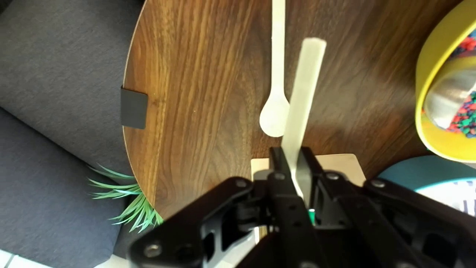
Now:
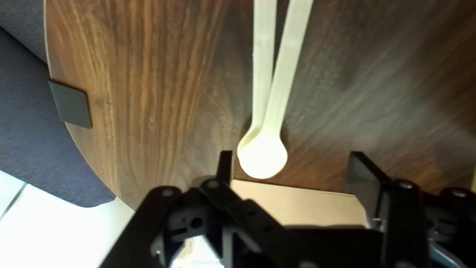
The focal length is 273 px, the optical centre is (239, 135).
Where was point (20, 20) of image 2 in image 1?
[14, 90]
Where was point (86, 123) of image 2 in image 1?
[141, 124]
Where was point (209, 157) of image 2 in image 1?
[236, 139]
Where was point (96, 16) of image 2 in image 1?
[168, 32]
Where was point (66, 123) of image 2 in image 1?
[123, 127]
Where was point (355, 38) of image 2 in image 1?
[329, 25]
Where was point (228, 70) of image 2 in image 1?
[253, 58]
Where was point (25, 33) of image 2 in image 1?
[18, 101]
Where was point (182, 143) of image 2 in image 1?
[216, 129]
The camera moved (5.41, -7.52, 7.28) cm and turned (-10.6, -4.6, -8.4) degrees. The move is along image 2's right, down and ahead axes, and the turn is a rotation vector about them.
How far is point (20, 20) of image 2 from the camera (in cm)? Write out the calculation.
In image 1: (14, 90)
Lens distortion: small
Corrected for the turn = (14, 90) rotated by (10.6, 4.6, 8.4) degrees = (49, 9)
Parallax in x = 49 - 20 = 29 px
Pixels from centre = 49 - 239 = -190 px
Depth = (focal length * move right - pixels from centre * move ahead) / parallax = (273 * 5.41 - (-190) * 7.28) / 29 = (1476.93 - (-1383.2)) / 29 = 2860.13 / 29 = 98.6 cm
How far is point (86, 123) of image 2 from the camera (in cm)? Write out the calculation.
In image 1: (141, 124)
Lens distortion: small
Corrected for the turn = (141, 124) rotated by (10.6, 4.6, 8.4) degrees = (169, 61)
Parallax in x = 169 - 86 = 83 px
Pixels from centre = 169 - 239 = -70 px
Depth = (focal length * move right - pixels from centre * move ahead) / parallax = (273 * 5.41 - (-70) * 7.28) / 83 = (1476.93 - (-509.6)) / 83 = 1986.53 / 83 = 23.9 cm
